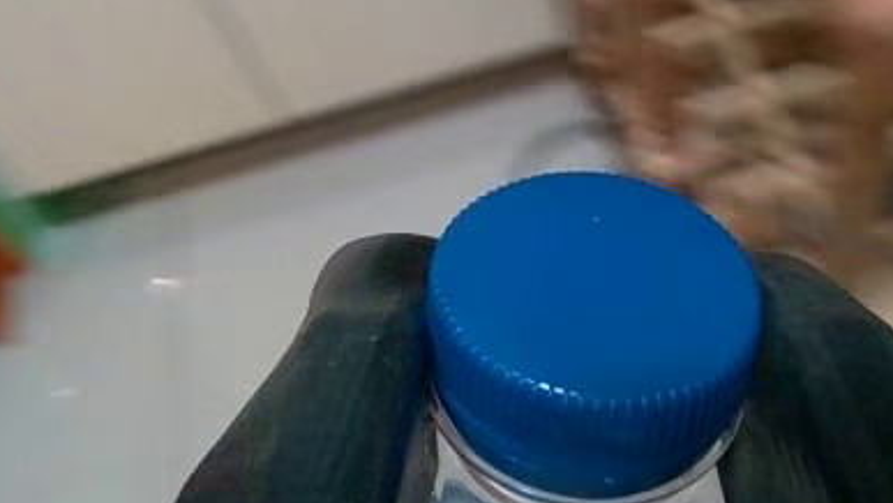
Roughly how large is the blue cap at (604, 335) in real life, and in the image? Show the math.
Physical size ≈ 2.6 cm
Edge pixels: (432, 335), (758, 335)
Size in the image = 758 - 432 = 326 px
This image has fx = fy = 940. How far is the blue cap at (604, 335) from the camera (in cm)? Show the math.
Distance from the camera = focal length × physical size / size in the image = 940 × 2.6 / 326 = 7.5 cm
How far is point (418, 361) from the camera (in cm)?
7.5
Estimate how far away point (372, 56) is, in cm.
85.8
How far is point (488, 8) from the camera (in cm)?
83.8
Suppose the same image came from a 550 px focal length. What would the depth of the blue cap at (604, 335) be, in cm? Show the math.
Distance from the camera = focal length × physical size / size in the image = 550 × 2.6 / 326 = 4.4 cm
